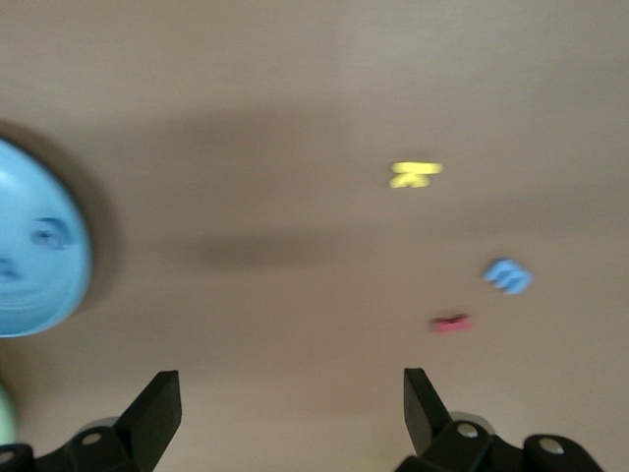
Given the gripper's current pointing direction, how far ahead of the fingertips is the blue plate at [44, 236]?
18.7 cm from the fingertips.
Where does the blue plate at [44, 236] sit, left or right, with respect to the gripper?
Left for the blue plate at [44, 236].
